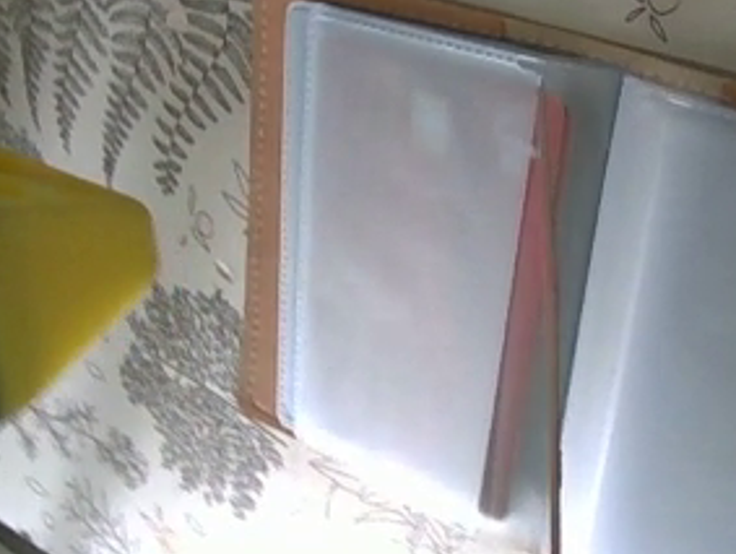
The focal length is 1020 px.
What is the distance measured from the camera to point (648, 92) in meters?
0.154

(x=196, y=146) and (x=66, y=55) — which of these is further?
(x=66, y=55)

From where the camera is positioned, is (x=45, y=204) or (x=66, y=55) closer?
(x=45, y=204)

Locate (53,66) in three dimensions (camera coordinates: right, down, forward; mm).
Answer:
(-78, -54, 273)

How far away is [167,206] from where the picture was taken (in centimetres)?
25.8

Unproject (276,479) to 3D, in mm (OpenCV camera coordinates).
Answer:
(-21, 50, 259)

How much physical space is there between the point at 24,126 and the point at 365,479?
13.5cm

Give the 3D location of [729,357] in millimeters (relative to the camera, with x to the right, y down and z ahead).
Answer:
(57, 13, 155)

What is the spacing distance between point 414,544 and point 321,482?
0.095 feet

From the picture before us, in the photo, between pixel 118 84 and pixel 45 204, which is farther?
pixel 118 84

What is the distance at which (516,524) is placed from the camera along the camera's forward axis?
0.196 m

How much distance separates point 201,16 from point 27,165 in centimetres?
5.9

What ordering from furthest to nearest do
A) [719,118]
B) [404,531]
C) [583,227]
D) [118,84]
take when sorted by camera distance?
1. [118,84]
2. [404,531]
3. [583,227]
4. [719,118]

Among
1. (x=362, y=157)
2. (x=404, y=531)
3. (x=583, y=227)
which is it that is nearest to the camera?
(x=583, y=227)

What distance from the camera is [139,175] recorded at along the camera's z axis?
0.859 feet

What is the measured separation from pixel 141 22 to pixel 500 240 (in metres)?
0.113

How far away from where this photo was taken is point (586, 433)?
0.178 m

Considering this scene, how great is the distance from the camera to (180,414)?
279 millimetres

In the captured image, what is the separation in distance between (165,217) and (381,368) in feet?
0.268

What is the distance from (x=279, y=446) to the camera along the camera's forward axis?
25.6cm

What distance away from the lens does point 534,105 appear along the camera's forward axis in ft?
0.544

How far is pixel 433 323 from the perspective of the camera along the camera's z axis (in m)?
0.194

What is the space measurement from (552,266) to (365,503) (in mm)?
92
